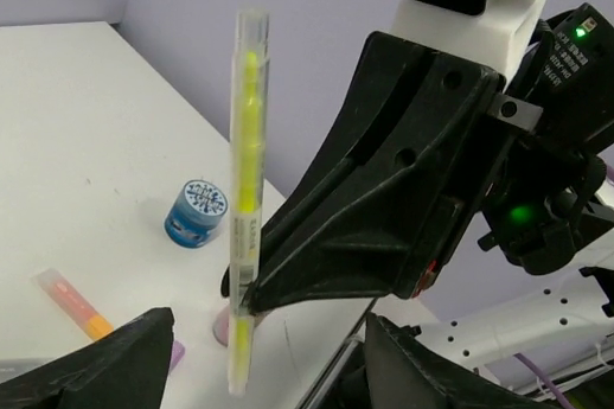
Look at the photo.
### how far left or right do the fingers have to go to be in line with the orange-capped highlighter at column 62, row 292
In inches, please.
I'd say 9.2 in left.

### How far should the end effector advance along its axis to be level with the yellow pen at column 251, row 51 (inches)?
Close to 1.2 in.

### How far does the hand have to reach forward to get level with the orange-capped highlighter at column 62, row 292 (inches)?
Around 8.3 in to go.

